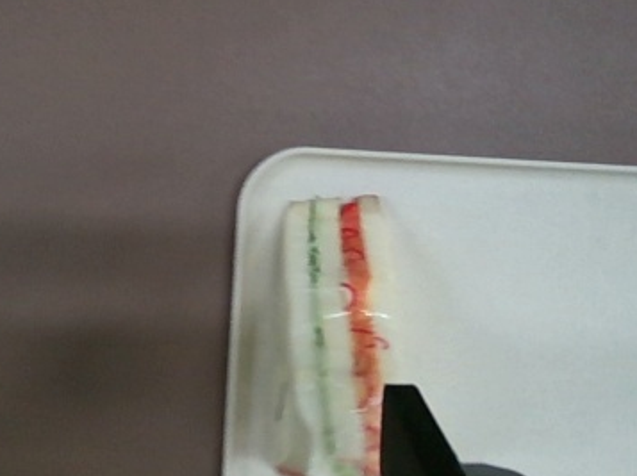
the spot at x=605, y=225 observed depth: 37.5 centimeters
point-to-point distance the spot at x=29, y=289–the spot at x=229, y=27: 17.7 centimeters
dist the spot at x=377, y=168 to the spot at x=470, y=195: 5.0 centimeters
